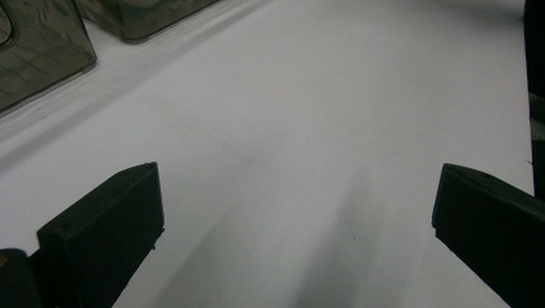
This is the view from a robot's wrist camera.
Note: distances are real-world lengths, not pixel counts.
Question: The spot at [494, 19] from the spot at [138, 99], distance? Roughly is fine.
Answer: Approximately 15 in.

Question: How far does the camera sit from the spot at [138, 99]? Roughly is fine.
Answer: 6 in from the camera.

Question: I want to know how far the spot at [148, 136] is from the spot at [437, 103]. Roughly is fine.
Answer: Close to 8 in.

